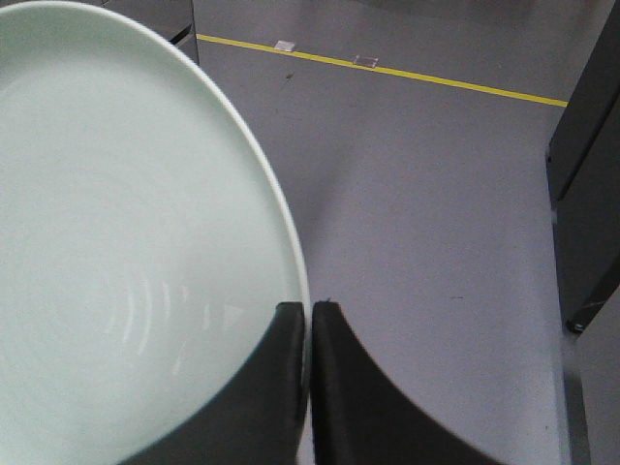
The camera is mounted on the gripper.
Between the point at (18,102) and the point at (585,220), the lens is nearest to the point at (18,102).
The point at (605,103) is at a depth of 1.4 m.
The z-distance from the camera to the point at (569,46) is 2.8 m.
The point at (508,263) is at a depth of 1.5 m.
